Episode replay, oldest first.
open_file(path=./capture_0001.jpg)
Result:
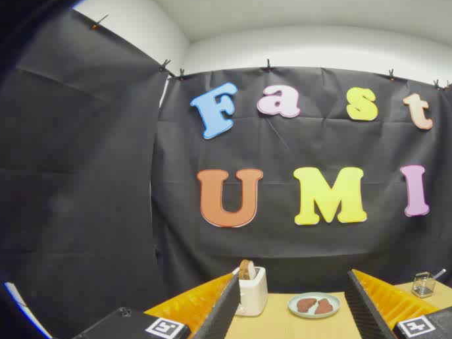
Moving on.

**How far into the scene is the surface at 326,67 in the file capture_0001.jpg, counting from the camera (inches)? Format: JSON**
{"result_in": 46.2}

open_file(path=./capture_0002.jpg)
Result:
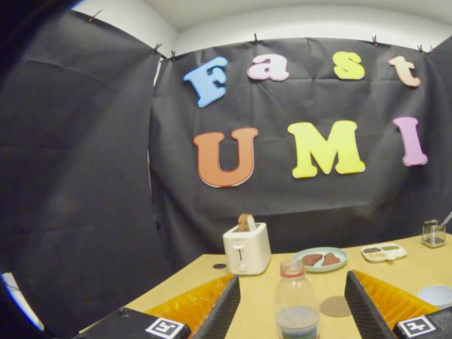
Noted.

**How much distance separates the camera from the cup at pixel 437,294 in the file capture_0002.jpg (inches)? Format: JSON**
{"result_in": 6.4}

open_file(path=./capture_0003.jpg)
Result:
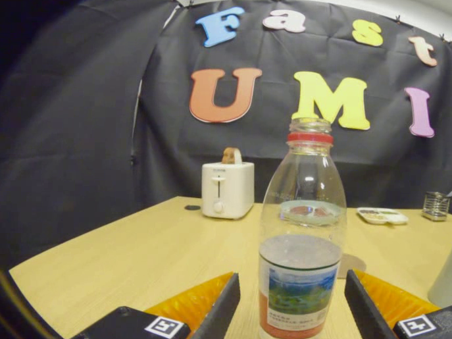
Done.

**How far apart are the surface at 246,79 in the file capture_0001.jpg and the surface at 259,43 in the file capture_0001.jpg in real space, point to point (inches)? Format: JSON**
{"result_in": 36.4}

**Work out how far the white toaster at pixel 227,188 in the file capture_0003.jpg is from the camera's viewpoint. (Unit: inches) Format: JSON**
{"result_in": 22.3}

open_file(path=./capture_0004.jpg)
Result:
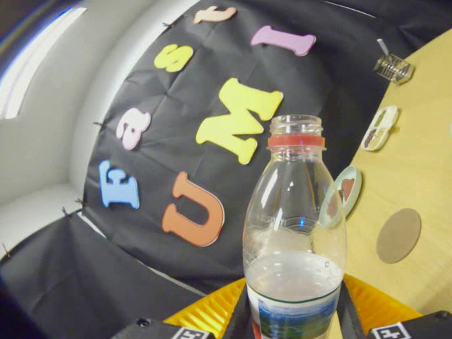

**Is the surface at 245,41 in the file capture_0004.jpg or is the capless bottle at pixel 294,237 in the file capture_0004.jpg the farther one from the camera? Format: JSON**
{"result": "surface at 245,41 in the file capture_0004.jpg"}

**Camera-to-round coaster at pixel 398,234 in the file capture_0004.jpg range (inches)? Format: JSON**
{"result_in": 8.4}

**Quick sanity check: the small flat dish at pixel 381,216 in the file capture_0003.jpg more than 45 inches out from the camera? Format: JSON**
{"result": false}

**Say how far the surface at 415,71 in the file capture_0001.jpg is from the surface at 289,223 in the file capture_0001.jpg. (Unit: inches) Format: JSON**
{"result_in": 71.4}

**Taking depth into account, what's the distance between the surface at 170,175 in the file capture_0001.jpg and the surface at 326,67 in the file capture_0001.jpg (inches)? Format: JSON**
{"result_in": 48.1}

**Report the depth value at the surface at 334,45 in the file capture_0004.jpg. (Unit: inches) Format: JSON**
{"result_in": 27.8}

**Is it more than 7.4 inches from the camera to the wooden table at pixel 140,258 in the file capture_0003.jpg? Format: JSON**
{"result": true}

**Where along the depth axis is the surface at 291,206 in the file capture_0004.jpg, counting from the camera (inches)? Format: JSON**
{"result_in": 3.7}

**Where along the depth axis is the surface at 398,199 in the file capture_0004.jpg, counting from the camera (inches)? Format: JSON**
{"result_in": 10.4}

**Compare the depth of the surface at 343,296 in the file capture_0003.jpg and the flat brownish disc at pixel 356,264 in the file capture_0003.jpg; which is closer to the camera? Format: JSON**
{"result": "surface at 343,296 in the file capture_0003.jpg"}

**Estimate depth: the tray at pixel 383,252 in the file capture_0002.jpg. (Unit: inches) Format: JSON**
{"result_in": 21.4}

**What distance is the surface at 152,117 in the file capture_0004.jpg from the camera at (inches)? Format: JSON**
{"result_in": 41.2}

